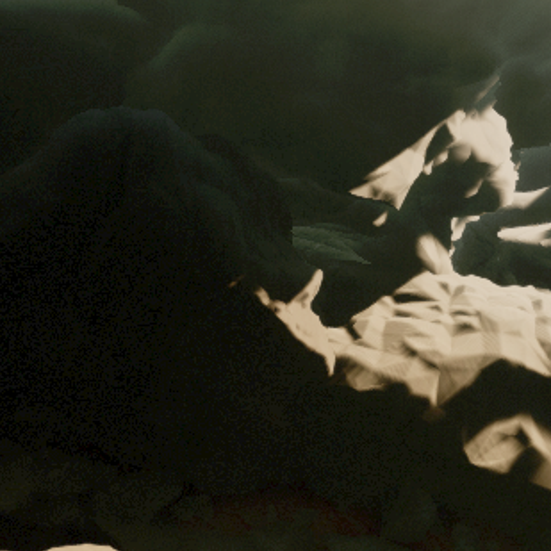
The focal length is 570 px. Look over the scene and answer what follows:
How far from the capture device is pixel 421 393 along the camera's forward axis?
1579cm

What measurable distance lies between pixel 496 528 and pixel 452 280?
7770 millimetres

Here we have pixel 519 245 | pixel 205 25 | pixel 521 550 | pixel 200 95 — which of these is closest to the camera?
pixel 521 550

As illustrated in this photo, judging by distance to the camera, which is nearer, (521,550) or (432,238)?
(521,550)

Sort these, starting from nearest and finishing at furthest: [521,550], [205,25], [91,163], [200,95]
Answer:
[91,163], [521,550], [200,95], [205,25]

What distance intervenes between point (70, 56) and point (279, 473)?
14770 mm

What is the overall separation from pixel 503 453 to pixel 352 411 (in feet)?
13.7

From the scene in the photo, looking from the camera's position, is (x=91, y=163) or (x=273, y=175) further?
(x=273, y=175)

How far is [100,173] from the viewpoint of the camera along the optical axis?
13.5 metres

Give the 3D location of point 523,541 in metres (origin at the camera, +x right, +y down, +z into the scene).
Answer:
(6.69, 7.03, 15.45)

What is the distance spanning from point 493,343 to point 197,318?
8.57 m

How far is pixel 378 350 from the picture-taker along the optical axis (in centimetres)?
1725

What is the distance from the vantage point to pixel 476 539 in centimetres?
1563

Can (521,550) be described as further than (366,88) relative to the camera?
No

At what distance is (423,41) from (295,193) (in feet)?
22.6

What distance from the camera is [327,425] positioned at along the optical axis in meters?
16.7

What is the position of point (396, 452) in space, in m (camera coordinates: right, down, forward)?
(3.46, 4.82, 16.22)

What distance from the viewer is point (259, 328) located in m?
16.3

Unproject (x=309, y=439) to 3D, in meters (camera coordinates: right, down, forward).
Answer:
(1.08, 4.57, 16.92)

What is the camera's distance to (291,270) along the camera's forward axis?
53.8 ft

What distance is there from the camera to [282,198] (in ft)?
63.8

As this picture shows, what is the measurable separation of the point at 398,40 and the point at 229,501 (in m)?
15.4

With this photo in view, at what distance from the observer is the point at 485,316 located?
687 inches
